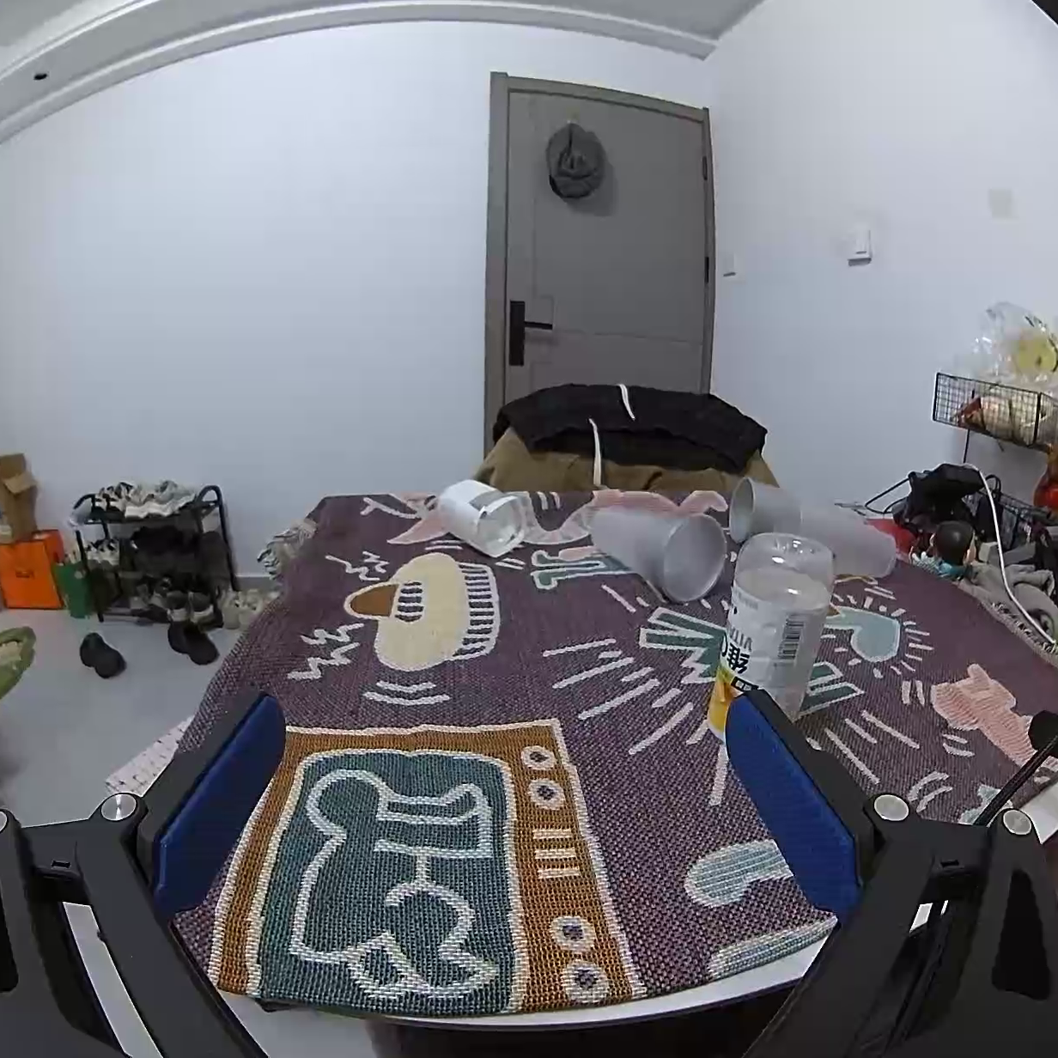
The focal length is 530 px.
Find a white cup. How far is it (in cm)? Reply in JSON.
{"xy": [485, 512], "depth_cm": 56.2}
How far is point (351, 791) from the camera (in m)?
0.26
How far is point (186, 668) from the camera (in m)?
1.51
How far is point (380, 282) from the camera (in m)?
1.65
